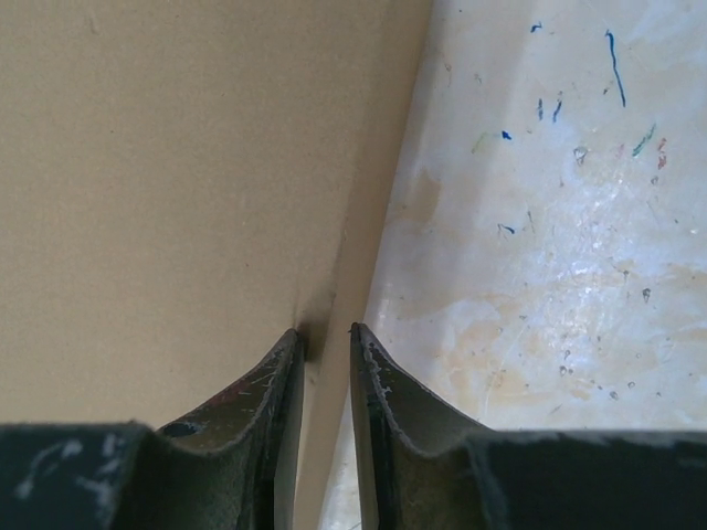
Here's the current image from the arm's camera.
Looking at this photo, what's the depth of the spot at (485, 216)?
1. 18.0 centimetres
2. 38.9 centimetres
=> 1
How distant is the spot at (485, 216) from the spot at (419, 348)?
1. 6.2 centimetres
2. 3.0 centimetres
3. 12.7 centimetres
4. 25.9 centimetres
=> 1
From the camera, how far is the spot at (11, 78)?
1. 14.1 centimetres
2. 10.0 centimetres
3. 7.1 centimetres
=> 1
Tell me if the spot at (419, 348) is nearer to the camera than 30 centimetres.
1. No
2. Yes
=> 2
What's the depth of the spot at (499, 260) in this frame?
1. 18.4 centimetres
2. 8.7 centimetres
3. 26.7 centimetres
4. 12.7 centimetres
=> 1
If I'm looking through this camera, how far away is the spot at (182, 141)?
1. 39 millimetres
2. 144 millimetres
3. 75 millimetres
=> 2
